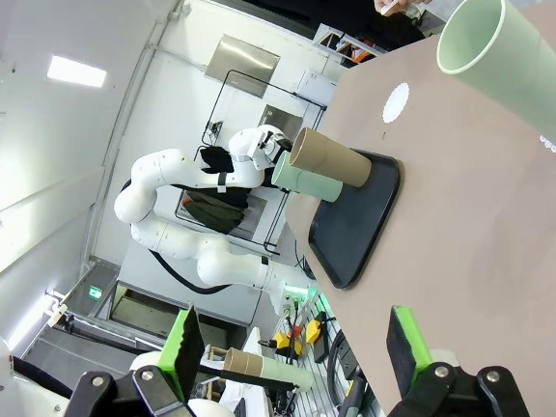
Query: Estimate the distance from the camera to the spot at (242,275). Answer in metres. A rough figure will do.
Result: 1.11 m.
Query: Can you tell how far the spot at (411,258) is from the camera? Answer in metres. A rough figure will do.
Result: Estimated at 0.47 m.
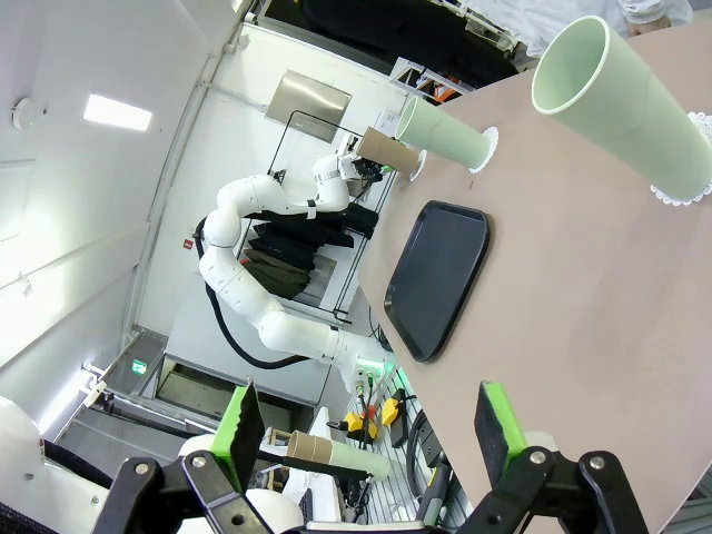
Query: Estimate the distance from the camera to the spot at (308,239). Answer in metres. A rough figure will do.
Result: 4.23 m.
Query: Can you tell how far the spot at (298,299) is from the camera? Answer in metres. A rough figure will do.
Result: Estimated at 4.60 m.
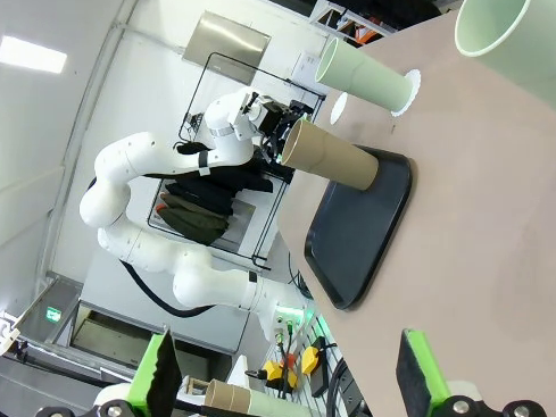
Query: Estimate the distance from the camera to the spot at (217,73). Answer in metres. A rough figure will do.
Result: 4.32 m.
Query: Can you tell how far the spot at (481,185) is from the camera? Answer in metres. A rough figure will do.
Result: Estimated at 0.42 m.
